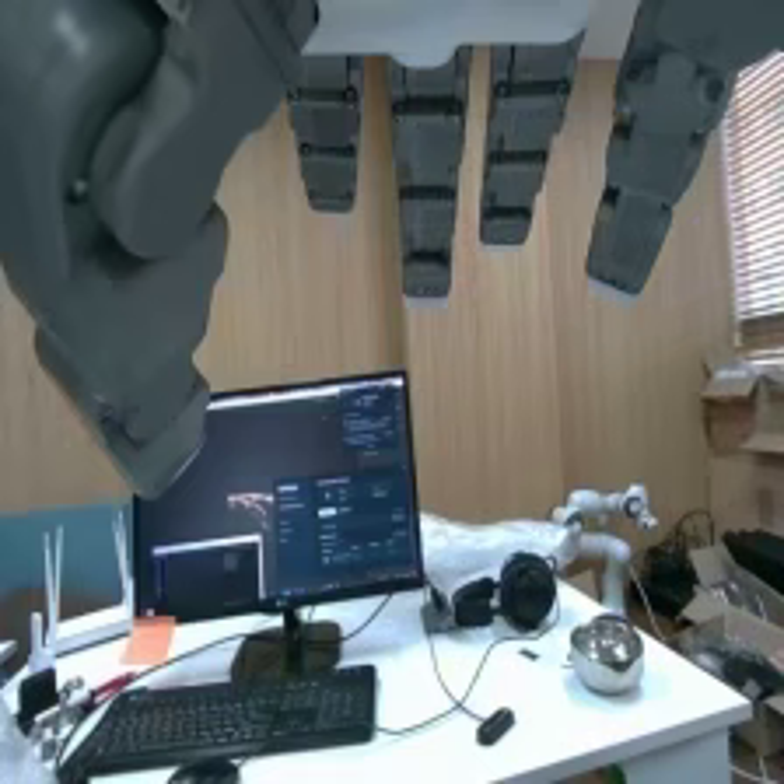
Could a hand that only just wraps around the metal bowl at pixel (607, 652) manage to wrap around the monitor?
=> No
Would recording the width of the monitor in place of the width of the metal bowl at pixel (607, 652) overestimate or underestimate the true width of the metal bowl at pixel (607, 652)?
=> Overestimate
To get rid of the black keyboard at pixel (145, 729) with a single half-width crop, which side should I cut away, right or left?
=> Left
